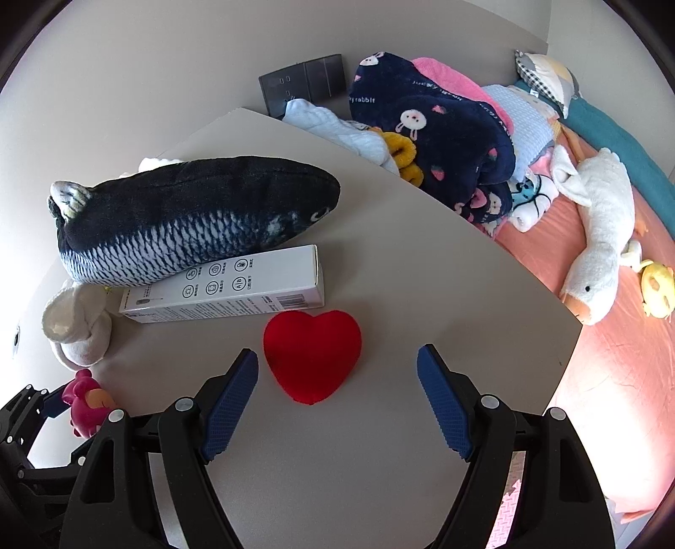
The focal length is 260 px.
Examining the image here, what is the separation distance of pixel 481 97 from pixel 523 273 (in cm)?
37.5

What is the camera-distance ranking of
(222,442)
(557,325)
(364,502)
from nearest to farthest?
(222,442) < (364,502) < (557,325)

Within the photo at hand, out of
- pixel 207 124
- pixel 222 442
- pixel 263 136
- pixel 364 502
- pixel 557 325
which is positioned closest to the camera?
pixel 222 442

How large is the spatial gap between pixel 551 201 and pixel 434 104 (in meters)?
0.461

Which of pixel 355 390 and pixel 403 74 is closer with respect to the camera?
pixel 355 390

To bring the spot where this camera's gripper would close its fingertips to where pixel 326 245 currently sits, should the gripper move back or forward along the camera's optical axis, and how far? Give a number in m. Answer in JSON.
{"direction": "forward", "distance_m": 0.039}

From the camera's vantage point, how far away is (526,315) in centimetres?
13.1

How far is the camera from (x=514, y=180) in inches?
17.27

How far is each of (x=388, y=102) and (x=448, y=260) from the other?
31.9 cm

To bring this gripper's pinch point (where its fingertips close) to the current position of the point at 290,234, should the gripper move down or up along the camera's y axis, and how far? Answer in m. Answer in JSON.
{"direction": "up", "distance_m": 0.065}

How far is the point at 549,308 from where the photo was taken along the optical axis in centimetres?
13.1

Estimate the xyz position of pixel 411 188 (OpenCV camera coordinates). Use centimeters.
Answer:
(5.8, -7.4, 18.7)

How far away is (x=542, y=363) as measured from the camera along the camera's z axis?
0.116 meters

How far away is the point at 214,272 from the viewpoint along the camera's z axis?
0.134 m

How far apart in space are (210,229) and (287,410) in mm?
100

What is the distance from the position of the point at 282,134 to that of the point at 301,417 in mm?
268

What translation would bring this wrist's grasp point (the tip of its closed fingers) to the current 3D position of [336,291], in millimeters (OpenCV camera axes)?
(-2, -32, 23)

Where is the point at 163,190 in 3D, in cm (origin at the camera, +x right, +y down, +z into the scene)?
(-8.4, -4.5, 9.9)

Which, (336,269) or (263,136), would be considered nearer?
(336,269)

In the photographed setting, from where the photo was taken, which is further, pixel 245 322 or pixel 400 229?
pixel 400 229

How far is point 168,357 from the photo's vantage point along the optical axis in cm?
14.0

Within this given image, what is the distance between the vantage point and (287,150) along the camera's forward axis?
0.229 metres

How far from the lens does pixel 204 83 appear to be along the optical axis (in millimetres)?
254

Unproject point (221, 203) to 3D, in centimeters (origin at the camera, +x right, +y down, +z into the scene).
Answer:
(-5.4, -3.8, 10.9)

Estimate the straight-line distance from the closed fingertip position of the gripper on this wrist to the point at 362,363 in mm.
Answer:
13

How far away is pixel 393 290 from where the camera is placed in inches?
5.86

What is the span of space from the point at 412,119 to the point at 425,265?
0.273m
